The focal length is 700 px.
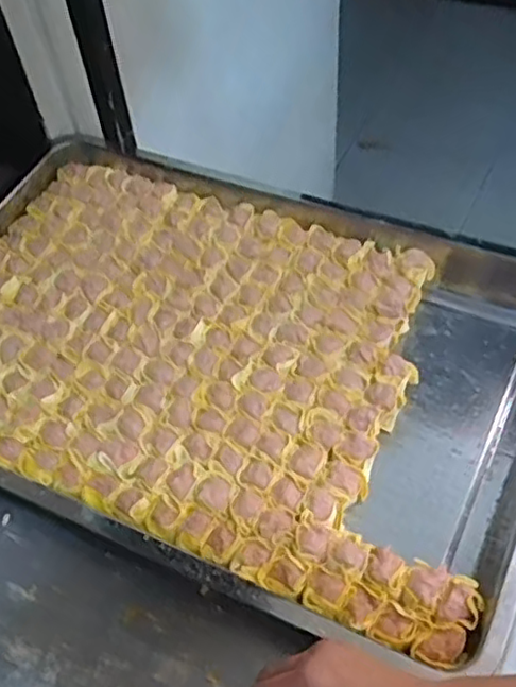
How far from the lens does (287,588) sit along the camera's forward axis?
478 millimetres

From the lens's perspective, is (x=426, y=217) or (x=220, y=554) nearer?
(x=220, y=554)

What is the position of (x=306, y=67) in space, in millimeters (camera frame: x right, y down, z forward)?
(89, -508, 1369)

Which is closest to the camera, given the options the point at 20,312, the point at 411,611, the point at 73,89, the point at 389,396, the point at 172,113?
the point at 411,611

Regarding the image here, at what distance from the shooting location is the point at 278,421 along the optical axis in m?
0.56

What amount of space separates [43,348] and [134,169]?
247 millimetres

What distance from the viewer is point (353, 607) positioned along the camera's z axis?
46.6 centimetres

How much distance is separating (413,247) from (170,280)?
0.748 ft

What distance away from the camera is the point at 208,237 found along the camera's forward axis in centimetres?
70.2

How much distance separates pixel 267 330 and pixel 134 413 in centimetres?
13.9

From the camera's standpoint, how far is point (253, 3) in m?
1.18

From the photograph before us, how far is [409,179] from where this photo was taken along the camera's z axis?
6.579ft

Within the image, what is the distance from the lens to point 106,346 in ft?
2.05

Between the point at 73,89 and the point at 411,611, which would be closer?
the point at 411,611

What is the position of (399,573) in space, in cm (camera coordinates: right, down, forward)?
(9.9, 16.0, 47.4)

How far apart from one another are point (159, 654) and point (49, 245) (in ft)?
1.36

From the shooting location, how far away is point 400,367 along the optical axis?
58.6 cm

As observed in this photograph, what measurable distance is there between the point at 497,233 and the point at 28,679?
1.81 m

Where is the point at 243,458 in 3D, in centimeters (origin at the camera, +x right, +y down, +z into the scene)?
(-1.1, 9.1, 54.3)

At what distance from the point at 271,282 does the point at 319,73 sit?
0.91 metres

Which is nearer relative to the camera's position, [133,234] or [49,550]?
[49,550]

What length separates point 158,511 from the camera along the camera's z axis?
522mm

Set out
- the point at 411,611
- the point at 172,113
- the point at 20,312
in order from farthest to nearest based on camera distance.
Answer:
the point at 172,113
the point at 20,312
the point at 411,611
